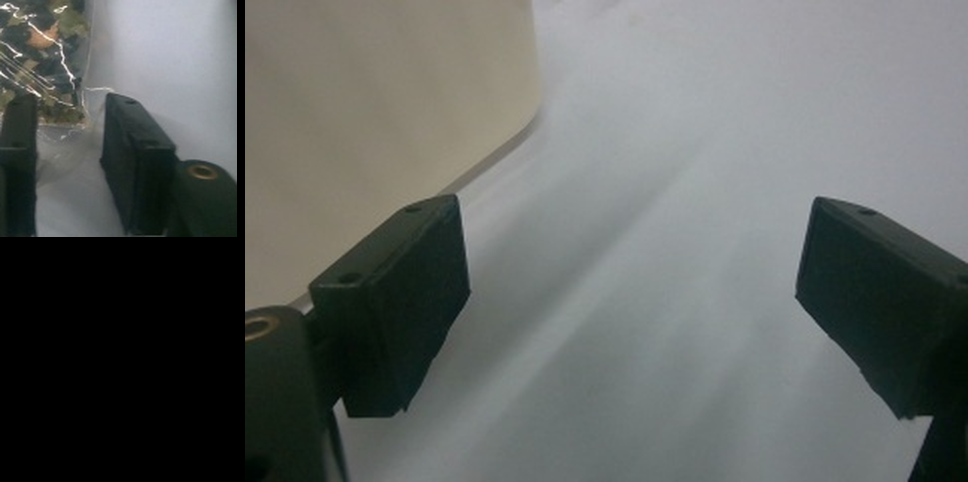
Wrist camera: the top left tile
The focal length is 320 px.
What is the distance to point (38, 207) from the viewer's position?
0.11 metres

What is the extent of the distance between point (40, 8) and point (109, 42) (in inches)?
1.31

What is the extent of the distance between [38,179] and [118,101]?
0.136 feet

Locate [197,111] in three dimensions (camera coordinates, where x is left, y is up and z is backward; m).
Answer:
(-0.026, 0.003, -0.120)

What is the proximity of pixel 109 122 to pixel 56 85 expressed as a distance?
18mm

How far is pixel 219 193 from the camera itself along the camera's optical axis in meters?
0.07

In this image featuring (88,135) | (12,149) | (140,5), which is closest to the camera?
(12,149)

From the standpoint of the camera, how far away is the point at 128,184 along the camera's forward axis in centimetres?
7.9

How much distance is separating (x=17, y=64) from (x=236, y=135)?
0.08 metres

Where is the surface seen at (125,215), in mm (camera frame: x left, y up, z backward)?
(-1, -23, -83)

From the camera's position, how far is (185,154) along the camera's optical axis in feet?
0.37

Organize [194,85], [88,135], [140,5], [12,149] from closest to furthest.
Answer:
[12,149] < [88,135] < [194,85] < [140,5]

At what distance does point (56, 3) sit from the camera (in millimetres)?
118

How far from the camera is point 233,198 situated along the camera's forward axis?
0.223ft

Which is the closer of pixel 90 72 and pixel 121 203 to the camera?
pixel 121 203

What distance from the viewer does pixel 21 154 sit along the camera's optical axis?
0.07m

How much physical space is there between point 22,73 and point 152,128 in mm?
51

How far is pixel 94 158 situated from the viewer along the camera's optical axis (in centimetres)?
11.4

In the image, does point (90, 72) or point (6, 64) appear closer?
point (6, 64)

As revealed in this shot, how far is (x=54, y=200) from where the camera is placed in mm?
107

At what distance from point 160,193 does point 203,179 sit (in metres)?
0.01

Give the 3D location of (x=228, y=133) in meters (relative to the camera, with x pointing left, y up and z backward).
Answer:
(-0.034, -0.005, -0.116)

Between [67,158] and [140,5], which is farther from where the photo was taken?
[140,5]
